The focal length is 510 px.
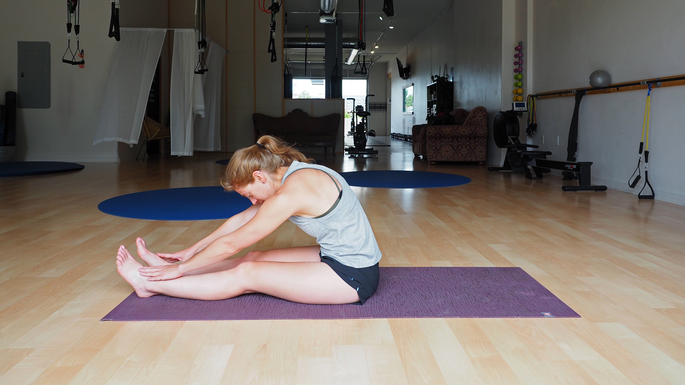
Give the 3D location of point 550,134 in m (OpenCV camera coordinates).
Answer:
(2.79, -0.78, 6.80)

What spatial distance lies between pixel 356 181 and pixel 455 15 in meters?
6.27

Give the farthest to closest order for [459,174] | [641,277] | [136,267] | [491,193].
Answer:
1. [459,174]
2. [491,193]
3. [641,277]
4. [136,267]

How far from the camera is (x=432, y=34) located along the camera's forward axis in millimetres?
13398

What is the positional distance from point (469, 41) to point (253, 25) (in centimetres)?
457

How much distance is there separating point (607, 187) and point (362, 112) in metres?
6.36

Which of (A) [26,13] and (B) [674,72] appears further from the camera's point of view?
(A) [26,13]

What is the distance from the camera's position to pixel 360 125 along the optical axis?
1029 centimetres

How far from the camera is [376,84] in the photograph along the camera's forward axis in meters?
23.0

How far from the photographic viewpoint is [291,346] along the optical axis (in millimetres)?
1559

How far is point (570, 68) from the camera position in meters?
6.09

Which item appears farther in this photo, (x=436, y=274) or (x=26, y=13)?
(x=26, y=13)

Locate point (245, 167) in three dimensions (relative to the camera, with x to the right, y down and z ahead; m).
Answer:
(-0.32, -0.08, 1.70)

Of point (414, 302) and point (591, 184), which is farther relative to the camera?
point (591, 184)

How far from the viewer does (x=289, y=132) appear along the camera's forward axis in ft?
35.6

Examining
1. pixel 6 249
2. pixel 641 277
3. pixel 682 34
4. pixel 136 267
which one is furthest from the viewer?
pixel 682 34

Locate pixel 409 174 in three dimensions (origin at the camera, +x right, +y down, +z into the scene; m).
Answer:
(0.90, -0.24, 6.86)

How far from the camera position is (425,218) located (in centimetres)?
371

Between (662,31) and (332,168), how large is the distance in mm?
4508

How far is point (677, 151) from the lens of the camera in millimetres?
4355

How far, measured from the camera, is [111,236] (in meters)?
3.05

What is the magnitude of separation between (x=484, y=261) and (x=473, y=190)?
9.13ft

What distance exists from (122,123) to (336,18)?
6.86m
